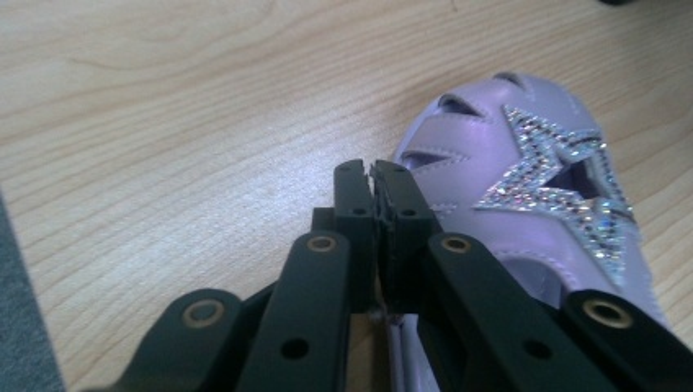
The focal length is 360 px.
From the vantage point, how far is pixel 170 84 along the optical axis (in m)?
0.128

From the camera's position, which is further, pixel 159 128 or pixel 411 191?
pixel 159 128

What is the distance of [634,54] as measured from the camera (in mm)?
164

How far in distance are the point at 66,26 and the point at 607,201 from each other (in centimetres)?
18.1

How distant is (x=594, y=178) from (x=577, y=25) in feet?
0.382

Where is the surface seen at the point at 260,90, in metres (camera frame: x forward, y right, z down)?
(0.133, -0.032, -0.040)

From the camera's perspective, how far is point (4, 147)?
0.380 feet

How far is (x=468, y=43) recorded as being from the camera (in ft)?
0.497

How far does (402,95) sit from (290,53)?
0.047m

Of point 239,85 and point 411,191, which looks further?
point 239,85

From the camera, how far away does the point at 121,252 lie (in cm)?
11.3

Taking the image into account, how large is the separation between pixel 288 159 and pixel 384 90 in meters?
0.048

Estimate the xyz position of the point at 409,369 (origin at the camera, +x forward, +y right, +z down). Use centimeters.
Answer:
(9.1, 1.6, 4.5)

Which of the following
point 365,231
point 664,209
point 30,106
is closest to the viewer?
point 365,231

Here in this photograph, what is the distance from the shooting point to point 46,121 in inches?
4.70

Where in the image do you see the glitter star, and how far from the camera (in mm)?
[525, 187], 85 mm

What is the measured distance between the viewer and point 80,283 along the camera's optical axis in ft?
0.360

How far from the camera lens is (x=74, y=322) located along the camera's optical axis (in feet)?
0.351
